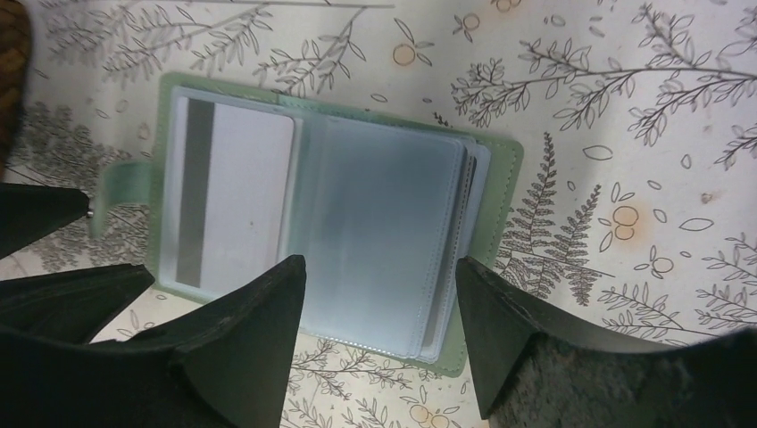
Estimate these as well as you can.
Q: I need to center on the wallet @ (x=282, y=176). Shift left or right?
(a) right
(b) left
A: b
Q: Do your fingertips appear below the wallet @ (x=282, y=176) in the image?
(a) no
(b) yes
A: b
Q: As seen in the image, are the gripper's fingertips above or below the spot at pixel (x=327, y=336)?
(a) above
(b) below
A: a
